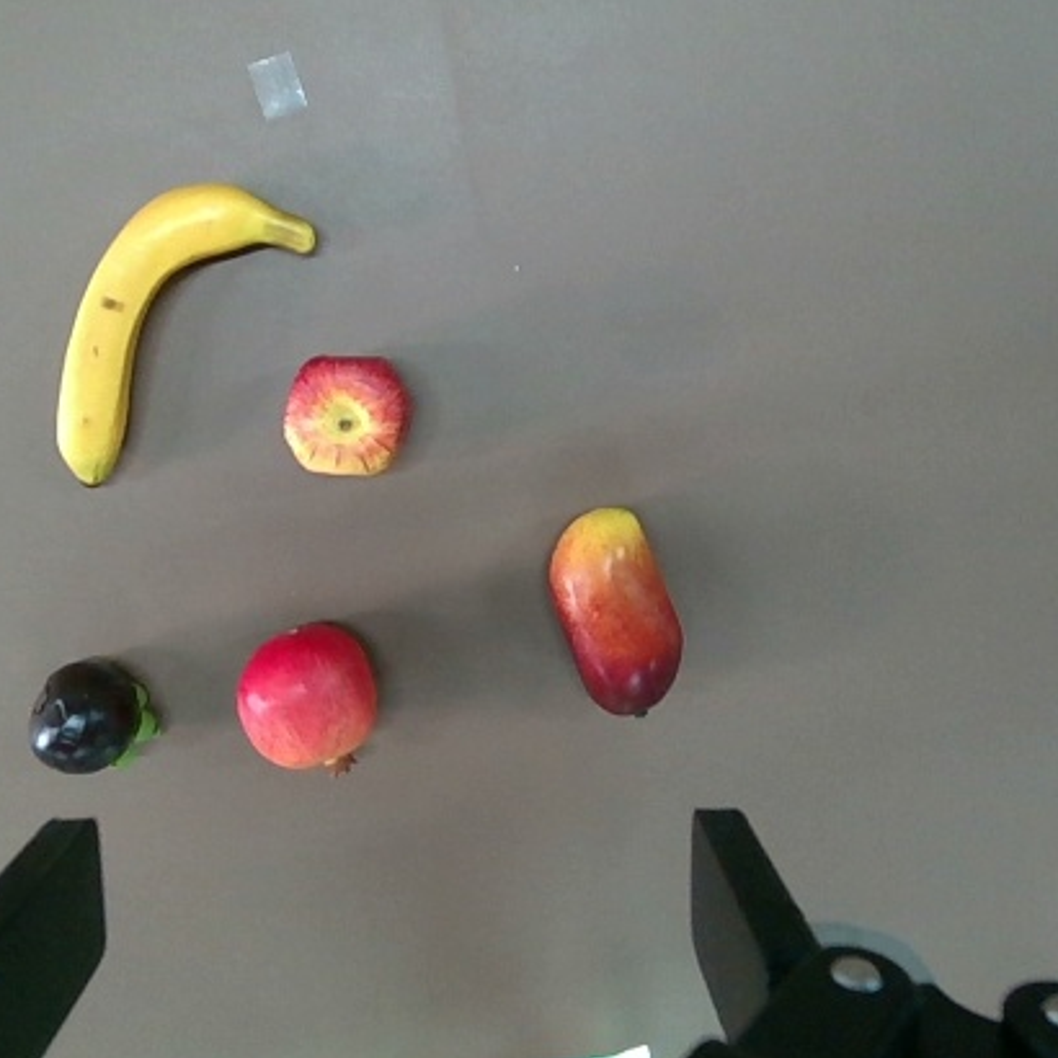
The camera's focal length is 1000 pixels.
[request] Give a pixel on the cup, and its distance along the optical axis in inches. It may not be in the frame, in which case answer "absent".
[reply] absent
[request] Point to the banana, then give the depth in inches. It may not be in the frame, in which case answer "absent".
[reply] (127, 313), 20.6in
[request] What gripper opening do I need for the apple at (344, 416)? It may not be in the frame, in which case answer "absent".
[reply] ~2.5in
